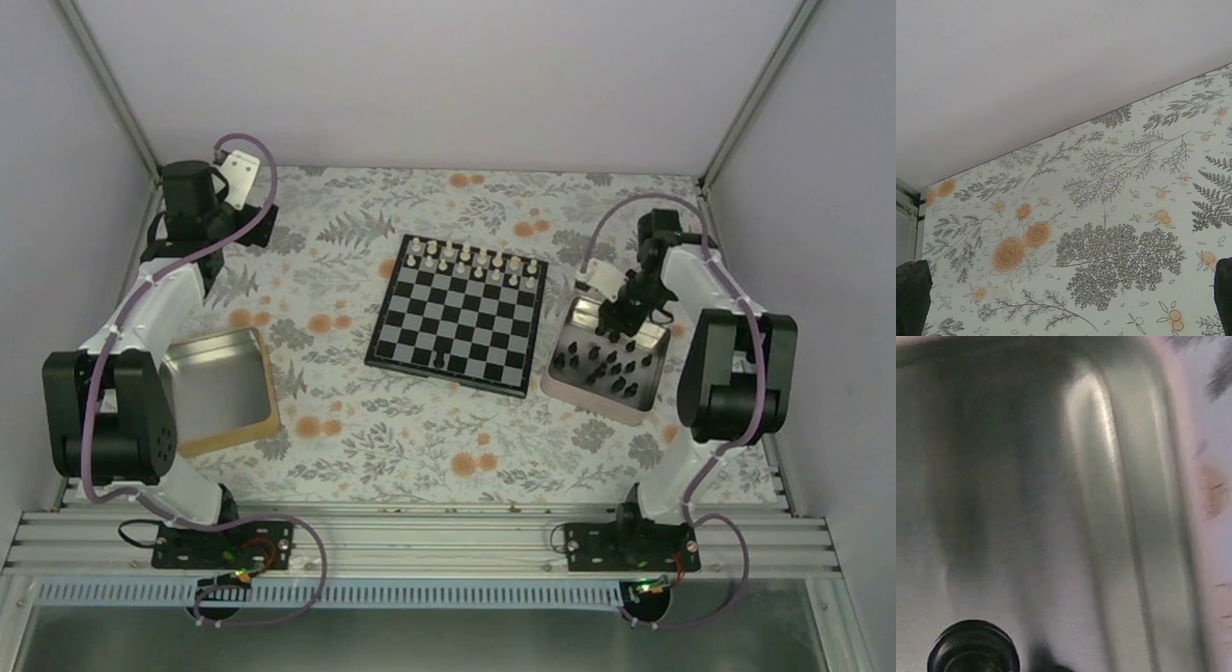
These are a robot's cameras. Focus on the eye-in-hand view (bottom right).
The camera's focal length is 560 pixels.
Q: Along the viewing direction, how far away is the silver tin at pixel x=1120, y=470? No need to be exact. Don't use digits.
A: Fifteen centimetres
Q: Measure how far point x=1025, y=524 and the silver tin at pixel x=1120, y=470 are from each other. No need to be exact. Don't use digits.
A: Three centimetres
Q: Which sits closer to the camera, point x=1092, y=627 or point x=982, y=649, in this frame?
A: Point x=982, y=649
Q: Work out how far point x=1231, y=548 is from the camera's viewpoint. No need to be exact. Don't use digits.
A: Sixteen centimetres
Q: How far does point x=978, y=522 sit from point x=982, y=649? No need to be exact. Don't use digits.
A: Four centimetres
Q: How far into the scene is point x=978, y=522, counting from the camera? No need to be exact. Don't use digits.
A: Fourteen centimetres
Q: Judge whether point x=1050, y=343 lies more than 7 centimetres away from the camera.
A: Yes
